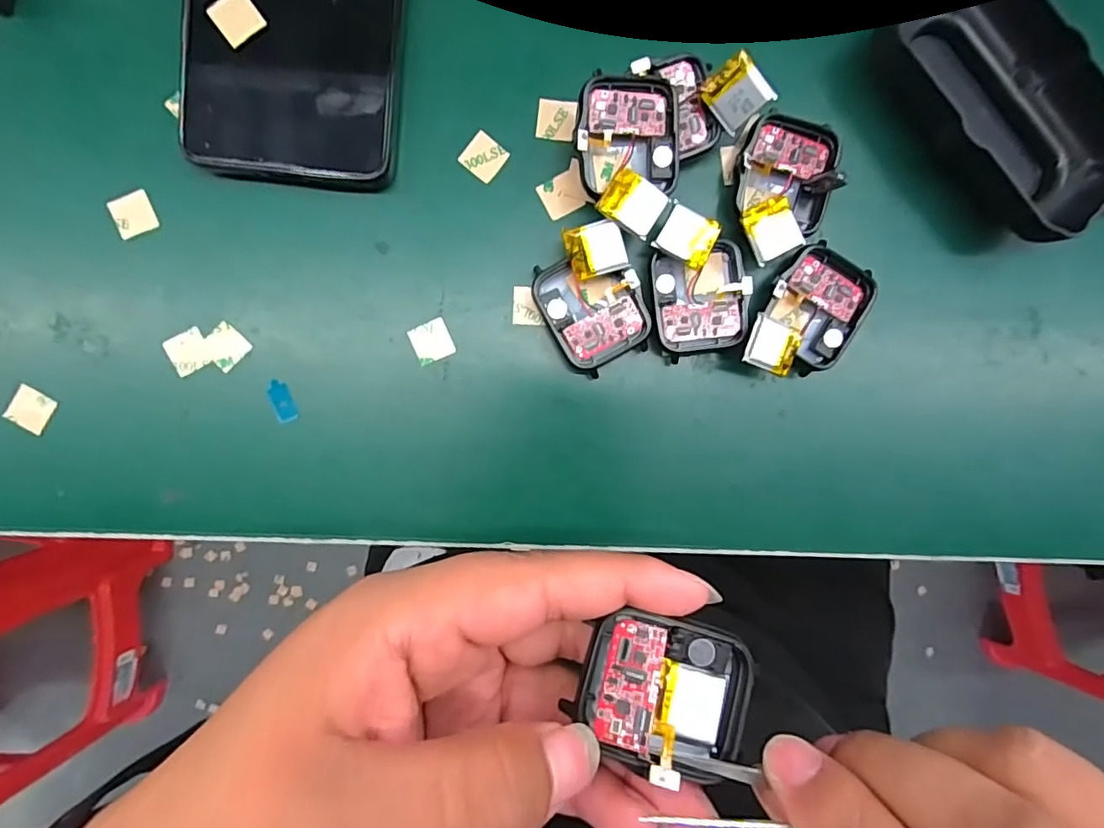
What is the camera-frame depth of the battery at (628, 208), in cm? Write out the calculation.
Edges: (606, 185), (659, 219)
True span across the line of sight ≈ 2.3 cm
Apparent span = sqrt((659 - 606)^2 + (219 - 185)^2) = 63 px
Focal length ≈ 540 px
Depth = focal length * true span / apparent span = 540 * 2.3 / 63 = 19.7 cm
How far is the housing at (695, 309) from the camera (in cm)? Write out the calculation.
Edges: (717, 240), (717, 351)
True span across the line of sight ≈ 4.5 cm
Apparent span = 351 - 240 = 111 px
Depth = focal length * true span / apparent span = 540 * 4.5 / 111 = 21.9 cm
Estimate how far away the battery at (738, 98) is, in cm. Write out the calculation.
Edges: (712, 115), (761, 72)
True span across the line of sight ≈ 2.4 cm
Apparent span = sqrt((761 - 712)^2 + (115 - 72)^2) = 65 px
Depth = focal length * true span / apparent span = 540 * 2.4 / 65 = 19.9 cm
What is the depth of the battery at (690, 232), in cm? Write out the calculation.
Edges: (663, 223), (712, 249)
True span across the line of sight ≈ 2.1 cm
Apparent span = sqrt((712 - 663)^2 + (249 - 223)^2) = 55 px
Depth = focal length * true span / apparent span = 540 * 2.1 / 55 = 20.6 cm
